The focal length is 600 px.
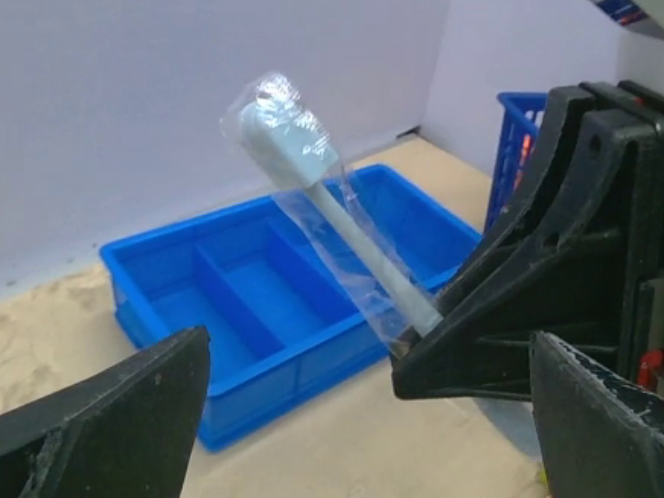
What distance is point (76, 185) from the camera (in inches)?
25.21

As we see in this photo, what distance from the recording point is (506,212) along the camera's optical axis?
0.712 feet

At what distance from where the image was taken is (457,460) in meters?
0.513

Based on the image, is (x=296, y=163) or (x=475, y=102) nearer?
(x=296, y=163)

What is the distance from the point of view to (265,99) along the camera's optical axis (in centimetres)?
17.1

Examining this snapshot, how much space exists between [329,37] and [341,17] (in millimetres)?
30

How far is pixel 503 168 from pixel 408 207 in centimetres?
12.0

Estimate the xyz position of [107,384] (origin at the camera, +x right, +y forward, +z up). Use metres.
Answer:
(-0.039, 0.109, -0.024)

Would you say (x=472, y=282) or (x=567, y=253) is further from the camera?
(x=472, y=282)

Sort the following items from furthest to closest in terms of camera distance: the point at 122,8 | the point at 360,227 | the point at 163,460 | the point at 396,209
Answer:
the point at 396,209 > the point at 122,8 > the point at 360,227 > the point at 163,460

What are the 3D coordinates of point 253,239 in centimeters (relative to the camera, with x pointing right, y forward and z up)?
(-8.3, 65.1, 1.0)

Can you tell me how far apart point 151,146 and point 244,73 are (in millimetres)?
138

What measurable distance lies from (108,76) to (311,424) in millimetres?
385

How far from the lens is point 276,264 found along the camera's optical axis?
0.666 meters

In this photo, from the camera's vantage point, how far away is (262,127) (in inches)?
6.72

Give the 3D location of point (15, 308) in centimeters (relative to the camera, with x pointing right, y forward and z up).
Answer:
(-29.9, 59.8, -5.7)

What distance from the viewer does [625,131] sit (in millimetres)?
158

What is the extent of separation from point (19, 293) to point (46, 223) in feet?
0.248

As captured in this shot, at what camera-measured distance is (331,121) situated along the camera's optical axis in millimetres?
866

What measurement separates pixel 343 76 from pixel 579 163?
696 millimetres

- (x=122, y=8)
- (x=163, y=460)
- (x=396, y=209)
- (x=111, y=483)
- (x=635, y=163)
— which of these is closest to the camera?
(x=111, y=483)

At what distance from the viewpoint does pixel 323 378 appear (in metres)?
0.539

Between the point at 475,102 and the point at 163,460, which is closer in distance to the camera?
the point at 163,460
